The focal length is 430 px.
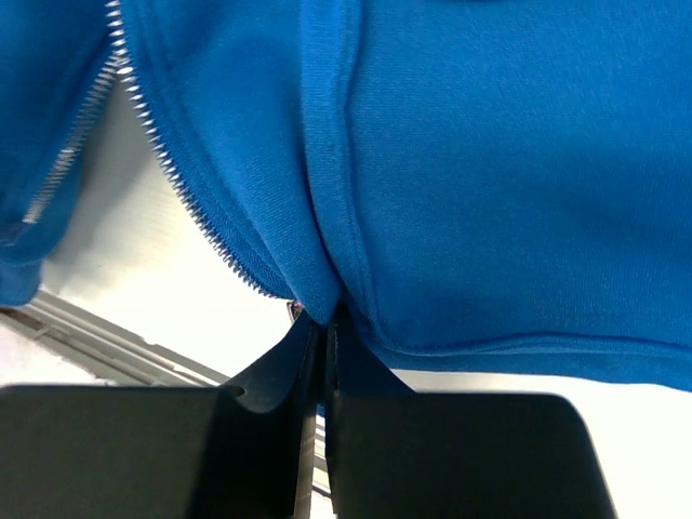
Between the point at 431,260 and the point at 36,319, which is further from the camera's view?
the point at 36,319

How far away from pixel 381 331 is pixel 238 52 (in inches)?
3.77

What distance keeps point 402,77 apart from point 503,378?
0.427ft

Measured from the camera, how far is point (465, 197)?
0.126 meters

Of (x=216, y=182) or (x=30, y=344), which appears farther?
(x=30, y=344)

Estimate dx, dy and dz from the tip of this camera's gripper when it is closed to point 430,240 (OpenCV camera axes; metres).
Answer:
(0.033, -0.024, -0.018)

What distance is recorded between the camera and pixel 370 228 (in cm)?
13.2

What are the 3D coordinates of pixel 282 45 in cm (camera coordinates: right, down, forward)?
(-1.8, -6.2, 11.8)

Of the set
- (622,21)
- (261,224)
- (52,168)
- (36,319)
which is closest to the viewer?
(622,21)

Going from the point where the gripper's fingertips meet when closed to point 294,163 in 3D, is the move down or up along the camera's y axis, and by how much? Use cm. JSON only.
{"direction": "up", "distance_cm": 4.7}

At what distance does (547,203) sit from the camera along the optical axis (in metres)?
0.123

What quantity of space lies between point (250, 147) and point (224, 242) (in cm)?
3.3

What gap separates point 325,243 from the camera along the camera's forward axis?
0.132 m

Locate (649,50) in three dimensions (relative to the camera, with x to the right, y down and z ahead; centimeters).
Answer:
(7.2, -5.1, 9.9)

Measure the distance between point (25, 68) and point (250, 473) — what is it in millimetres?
161

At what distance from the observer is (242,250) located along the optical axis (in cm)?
13.7

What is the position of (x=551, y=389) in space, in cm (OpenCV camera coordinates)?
(8.5, 5.1, 17.4)

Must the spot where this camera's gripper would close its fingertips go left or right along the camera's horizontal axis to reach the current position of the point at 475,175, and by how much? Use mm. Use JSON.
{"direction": "right", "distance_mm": 44}

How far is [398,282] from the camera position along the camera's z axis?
0.137m

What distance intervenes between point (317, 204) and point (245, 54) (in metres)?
0.047

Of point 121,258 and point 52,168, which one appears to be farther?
point 121,258

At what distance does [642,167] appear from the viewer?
112 mm

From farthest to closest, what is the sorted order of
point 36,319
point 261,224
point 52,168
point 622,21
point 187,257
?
point 36,319, point 187,257, point 52,168, point 261,224, point 622,21

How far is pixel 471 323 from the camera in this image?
140 millimetres

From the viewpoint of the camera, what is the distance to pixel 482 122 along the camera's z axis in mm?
117

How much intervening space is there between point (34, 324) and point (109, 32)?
23.0 cm

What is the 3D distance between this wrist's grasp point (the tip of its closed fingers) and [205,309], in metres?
0.101
